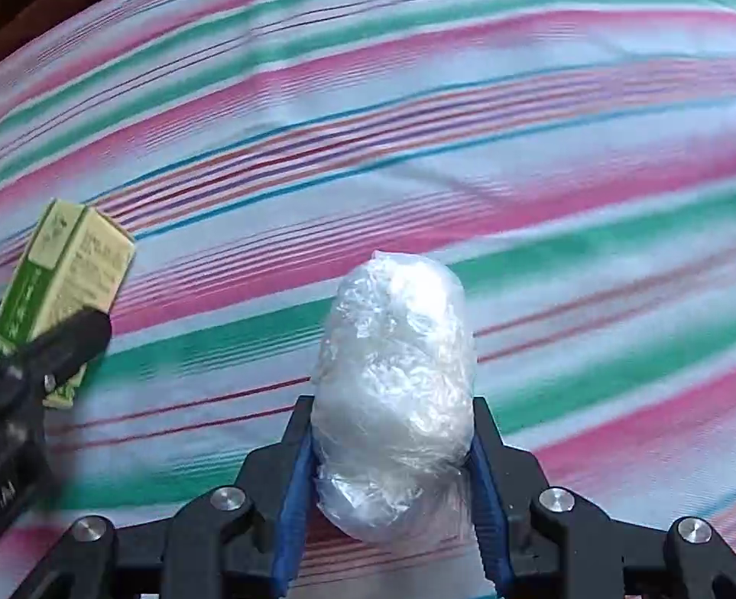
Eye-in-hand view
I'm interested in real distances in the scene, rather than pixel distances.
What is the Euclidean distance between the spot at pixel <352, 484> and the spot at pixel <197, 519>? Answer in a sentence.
The direct distance between the spot at pixel <352, 484> and the spot at pixel <197, 519> works out to 34 millimetres.
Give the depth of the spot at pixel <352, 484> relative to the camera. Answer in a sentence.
The distance from the camera to the spot at pixel <352, 484> is 94 millimetres.
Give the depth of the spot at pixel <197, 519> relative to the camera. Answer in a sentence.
From where the picture was taken, the spot at pixel <197, 519> is about 73 millimetres away.
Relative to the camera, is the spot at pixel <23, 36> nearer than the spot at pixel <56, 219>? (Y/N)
N.
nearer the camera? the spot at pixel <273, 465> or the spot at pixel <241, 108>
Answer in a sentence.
The spot at pixel <273, 465> and the spot at pixel <241, 108> differ in depth, and the closer of them is the spot at pixel <273, 465>.
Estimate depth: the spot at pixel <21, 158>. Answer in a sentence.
The z-distance from the camera to the spot at pixel <21, 158> is 211 millimetres.
